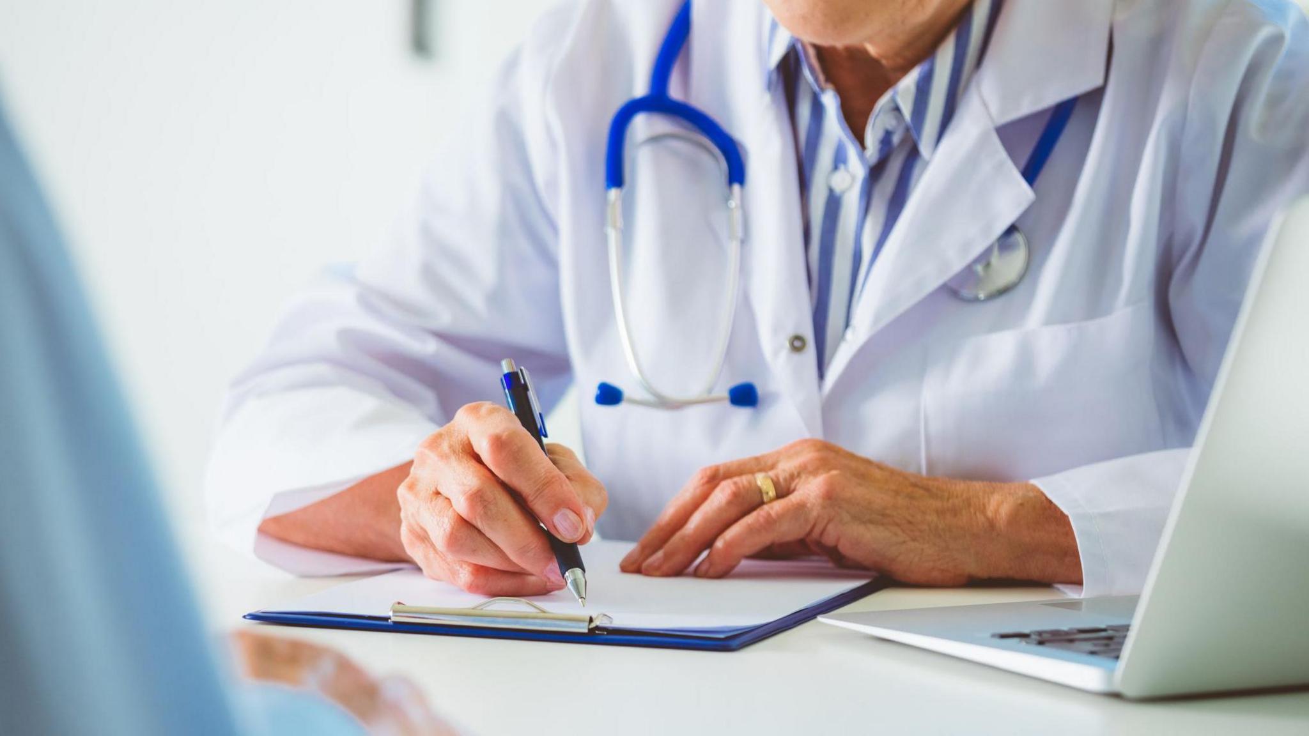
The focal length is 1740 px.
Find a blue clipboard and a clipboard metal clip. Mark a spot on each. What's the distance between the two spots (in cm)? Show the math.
Blue clipboard: at (596, 636), depth ≈ 81.4 cm
Clipboard metal clip: at (499, 616), depth ≈ 83.7 cm
Gap across the image ≈ 4.8 cm
Depth gap = 83.7 - 81.4 = 2.3 cm
Straight-line distance = √(gap across the image² + depth gap²) = √(4.8² + 2.3²) = 5.3 cm
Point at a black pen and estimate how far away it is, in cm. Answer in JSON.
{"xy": [537, 429], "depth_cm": 94.8}
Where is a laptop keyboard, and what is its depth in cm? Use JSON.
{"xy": [1075, 639], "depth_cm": 75.7}
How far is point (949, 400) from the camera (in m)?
1.126
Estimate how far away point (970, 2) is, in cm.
120.3
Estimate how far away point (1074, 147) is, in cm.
116.9
